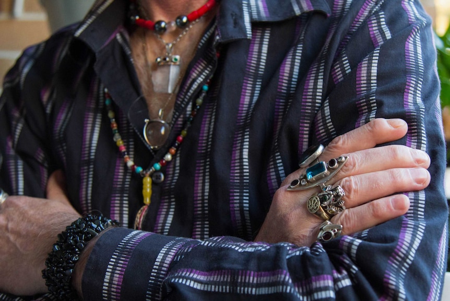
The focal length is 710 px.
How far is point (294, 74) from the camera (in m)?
0.551
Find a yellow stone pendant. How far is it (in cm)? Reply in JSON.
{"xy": [146, 189], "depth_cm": 58.3}
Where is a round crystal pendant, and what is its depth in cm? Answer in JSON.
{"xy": [156, 132], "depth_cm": 59.0}
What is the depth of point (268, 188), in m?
0.535
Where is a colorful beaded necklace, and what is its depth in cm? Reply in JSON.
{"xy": [157, 165], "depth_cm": 58.2}
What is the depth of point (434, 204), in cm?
45.9
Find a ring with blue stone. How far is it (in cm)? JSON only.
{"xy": [317, 171], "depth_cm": 48.3}
